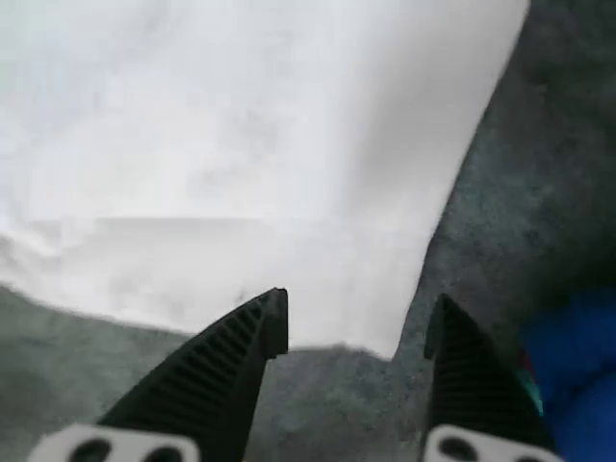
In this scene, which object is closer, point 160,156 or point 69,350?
point 160,156

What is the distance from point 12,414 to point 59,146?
6.72 inches

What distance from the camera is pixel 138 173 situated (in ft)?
0.555

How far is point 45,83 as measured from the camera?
154 millimetres

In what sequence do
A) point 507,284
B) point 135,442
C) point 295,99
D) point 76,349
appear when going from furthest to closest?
1. point 76,349
2. point 507,284
3. point 295,99
4. point 135,442

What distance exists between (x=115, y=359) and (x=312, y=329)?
0.332 feet

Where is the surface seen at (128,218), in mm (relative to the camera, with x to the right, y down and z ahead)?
(-78, -6, 179)

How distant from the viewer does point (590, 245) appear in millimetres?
176

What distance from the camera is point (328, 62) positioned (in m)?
0.147

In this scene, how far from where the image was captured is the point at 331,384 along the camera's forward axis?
0.219 m

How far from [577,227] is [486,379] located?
112mm

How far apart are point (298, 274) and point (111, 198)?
82 mm

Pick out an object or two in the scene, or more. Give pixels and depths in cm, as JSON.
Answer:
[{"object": "white shirt", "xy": [242, 164], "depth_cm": 16.6}]

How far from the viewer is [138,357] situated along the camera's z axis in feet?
0.708

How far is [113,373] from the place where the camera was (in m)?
0.222

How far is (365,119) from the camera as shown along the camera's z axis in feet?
0.512

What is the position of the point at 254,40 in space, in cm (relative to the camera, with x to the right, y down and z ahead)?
(-2.1, -6.3, 14.5)

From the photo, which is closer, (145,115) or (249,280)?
(145,115)
